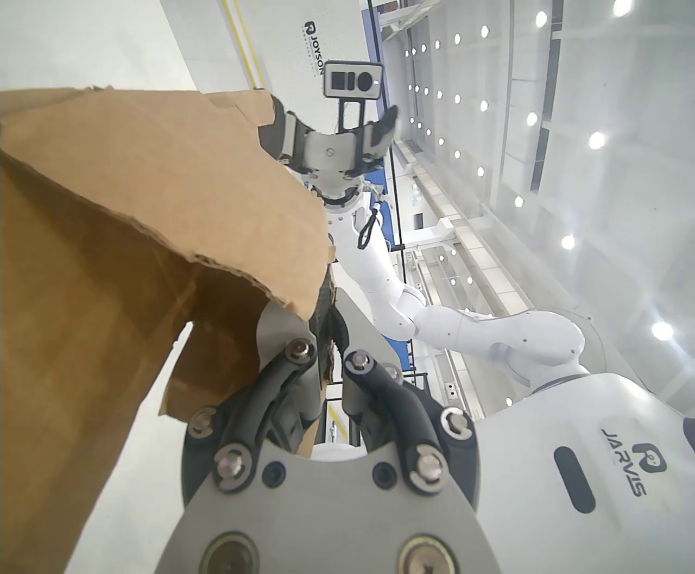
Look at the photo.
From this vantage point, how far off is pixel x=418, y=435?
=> I'd say 0.06 metres.
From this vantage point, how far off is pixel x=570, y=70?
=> I'd say 3.42 metres.
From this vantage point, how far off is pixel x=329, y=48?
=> I'd say 2.21 metres.
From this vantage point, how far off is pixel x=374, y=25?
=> I'd say 2.16 metres.
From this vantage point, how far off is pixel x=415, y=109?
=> I'd say 6.95 metres.
